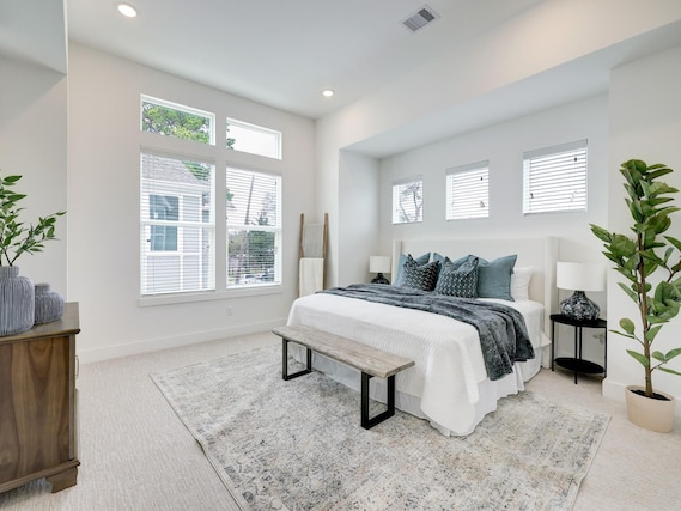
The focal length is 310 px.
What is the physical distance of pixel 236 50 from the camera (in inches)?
129

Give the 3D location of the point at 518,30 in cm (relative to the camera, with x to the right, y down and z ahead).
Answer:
(156, -197, 282)

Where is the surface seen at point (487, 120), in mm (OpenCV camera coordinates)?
(1721, -1589, 3769)

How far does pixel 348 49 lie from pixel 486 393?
135 inches

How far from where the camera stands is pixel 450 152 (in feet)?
14.4

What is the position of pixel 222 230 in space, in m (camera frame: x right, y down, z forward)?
(-1.60, -0.34, 4.16)

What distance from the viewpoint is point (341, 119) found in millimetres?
4696

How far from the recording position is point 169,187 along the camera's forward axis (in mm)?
3776

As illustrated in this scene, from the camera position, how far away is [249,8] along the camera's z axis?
2.70 metres

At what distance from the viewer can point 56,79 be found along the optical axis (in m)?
2.77

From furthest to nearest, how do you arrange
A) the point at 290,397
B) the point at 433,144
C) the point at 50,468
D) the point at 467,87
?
the point at 433,144
the point at 467,87
the point at 290,397
the point at 50,468

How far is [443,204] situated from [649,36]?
2.45 m

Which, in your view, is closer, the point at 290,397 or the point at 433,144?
the point at 290,397

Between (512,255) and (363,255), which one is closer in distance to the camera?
(512,255)

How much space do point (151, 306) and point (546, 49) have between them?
15.3 feet

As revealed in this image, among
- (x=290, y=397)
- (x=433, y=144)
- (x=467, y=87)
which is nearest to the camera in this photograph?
(x=290, y=397)

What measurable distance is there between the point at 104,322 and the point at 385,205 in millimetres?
4149

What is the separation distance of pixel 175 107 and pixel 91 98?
87cm

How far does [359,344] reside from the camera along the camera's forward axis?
251 cm

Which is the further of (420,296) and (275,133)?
(275,133)

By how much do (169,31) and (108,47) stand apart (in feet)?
2.61

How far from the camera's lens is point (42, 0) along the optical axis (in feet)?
6.50

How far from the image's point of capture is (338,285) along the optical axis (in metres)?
4.74
